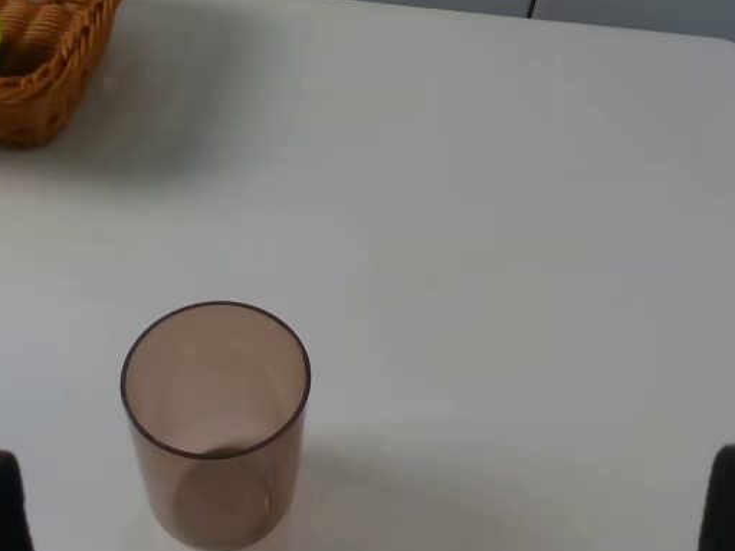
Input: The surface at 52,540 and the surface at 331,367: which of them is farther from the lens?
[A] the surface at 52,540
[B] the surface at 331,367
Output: B
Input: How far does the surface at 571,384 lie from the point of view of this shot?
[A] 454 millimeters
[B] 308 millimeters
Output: A
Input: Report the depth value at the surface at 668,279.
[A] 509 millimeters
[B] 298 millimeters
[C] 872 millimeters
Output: A
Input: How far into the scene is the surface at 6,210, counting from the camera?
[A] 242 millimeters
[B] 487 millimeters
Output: B
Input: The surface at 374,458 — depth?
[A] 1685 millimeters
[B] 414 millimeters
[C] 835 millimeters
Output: B
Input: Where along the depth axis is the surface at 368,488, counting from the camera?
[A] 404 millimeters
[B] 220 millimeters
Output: A
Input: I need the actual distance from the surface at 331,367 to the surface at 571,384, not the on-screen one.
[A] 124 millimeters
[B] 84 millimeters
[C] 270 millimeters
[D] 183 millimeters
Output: A
